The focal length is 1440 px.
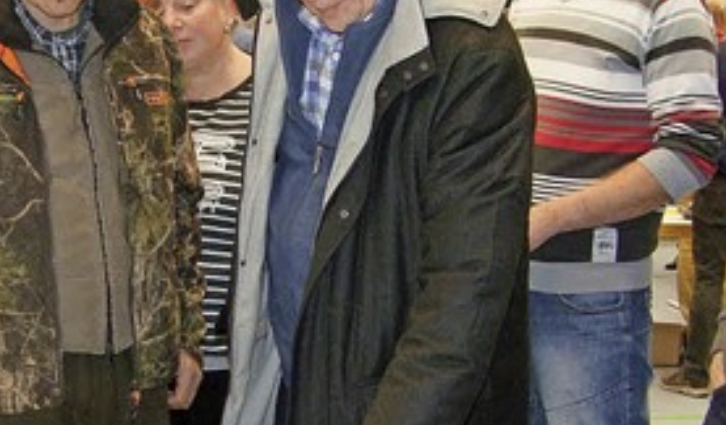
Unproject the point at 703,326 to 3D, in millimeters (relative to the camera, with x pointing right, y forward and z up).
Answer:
(1465, 6165, -490)

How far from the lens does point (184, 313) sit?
233 cm

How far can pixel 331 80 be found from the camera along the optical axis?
72.2 inches

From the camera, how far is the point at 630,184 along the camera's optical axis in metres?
2.43

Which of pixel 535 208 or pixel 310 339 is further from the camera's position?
pixel 535 208

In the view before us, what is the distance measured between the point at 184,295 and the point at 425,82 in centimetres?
75

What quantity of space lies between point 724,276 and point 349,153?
4.68 metres

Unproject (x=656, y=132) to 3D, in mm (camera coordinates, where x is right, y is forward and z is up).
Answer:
(506, 2492, 137)

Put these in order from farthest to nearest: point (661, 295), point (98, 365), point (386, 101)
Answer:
point (661, 295) → point (98, 365) → point (386, 101)

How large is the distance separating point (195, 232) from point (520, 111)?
2.60ft

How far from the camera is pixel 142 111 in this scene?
86.8 inches

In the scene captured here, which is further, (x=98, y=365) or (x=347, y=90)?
(x=98, y=365)

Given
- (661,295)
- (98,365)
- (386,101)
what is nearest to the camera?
(386,101)

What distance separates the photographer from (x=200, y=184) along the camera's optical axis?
2.36 m

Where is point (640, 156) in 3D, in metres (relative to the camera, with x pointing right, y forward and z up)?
(0.48, 2.50, 0.10)

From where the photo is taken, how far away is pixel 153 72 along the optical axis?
7.35 feet

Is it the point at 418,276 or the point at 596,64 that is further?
the point at 596,64

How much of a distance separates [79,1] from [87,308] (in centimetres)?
46

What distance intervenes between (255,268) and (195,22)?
0.93 m

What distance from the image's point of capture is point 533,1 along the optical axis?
8.74ft

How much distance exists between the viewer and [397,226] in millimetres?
1735

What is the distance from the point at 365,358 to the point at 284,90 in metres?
0.37

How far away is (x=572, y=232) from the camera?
8.12 ft
